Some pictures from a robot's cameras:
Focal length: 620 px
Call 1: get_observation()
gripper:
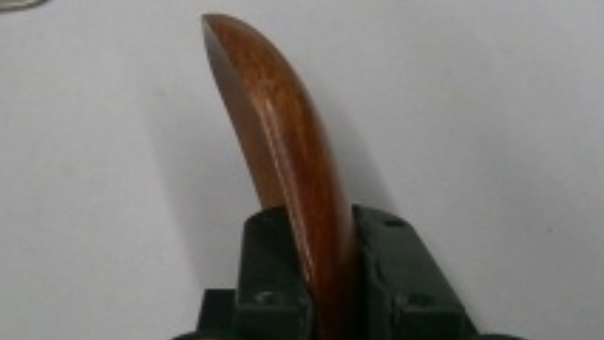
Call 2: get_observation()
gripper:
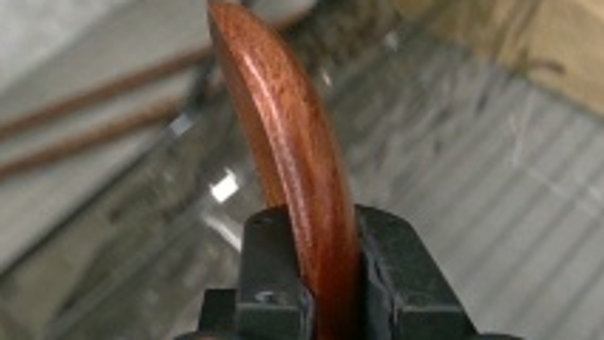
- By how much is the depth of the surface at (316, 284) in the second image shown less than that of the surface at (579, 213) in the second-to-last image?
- 35 millimeters
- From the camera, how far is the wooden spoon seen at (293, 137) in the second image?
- 88 millimeters
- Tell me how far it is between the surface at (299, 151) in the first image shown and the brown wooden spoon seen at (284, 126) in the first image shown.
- 4 millimeters
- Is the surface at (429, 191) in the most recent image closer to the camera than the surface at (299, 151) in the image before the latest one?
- no
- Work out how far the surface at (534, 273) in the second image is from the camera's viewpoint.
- 205 millimeters
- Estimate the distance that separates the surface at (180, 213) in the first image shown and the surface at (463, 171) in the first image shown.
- 56 millimeters
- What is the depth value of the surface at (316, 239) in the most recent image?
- 85 millimeters
